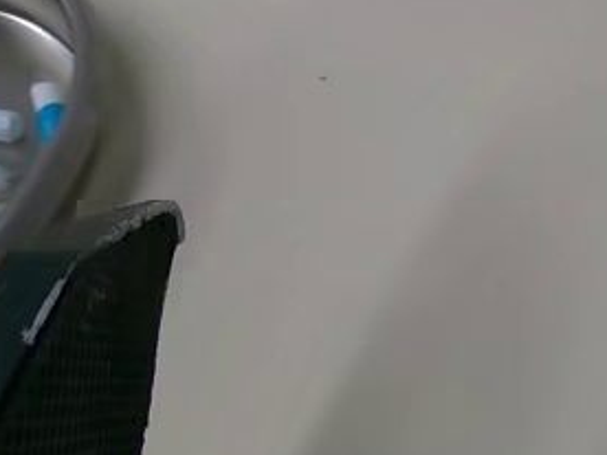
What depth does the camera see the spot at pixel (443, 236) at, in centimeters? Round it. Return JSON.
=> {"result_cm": 18}
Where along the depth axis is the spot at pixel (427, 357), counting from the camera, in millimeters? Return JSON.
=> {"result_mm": 162}
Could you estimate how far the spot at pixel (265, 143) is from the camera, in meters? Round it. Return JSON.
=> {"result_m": 0.19}
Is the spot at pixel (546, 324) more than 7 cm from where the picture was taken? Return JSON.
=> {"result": true}
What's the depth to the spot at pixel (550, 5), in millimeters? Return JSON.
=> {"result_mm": 216}
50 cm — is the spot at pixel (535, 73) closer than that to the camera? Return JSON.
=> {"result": true}
